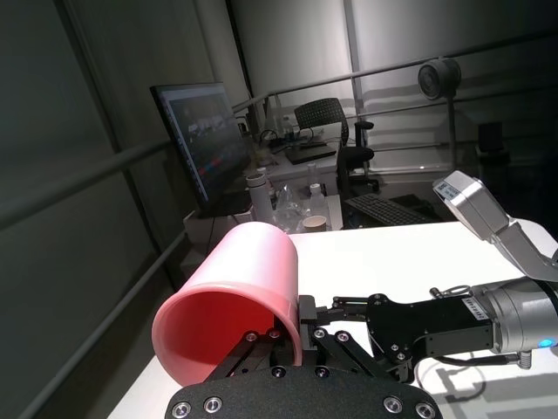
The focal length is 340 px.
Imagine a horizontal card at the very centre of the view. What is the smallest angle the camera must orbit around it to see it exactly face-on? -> about 70 deg
